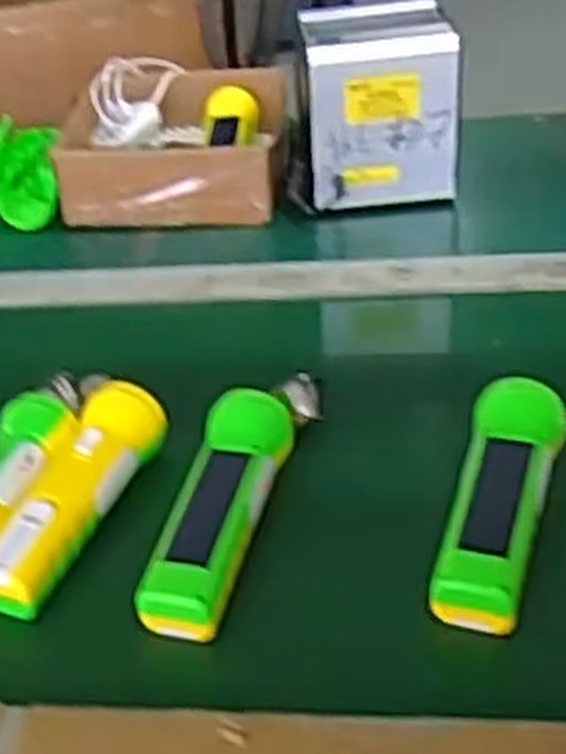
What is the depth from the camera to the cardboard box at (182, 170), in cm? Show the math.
Edge pixels: (53, 148), (280, 147)
Physical span across the line of sight ≈ 21.5 cm
Span in pixels = sqrt((280 - 53)^2 + (148 - 147)^2) = 227 px
Focal length ≈ 1090 px
Distance from the camera = focal length * physical span / span in pixels = 1090 * 21.5 / 227 = 103.2 cm
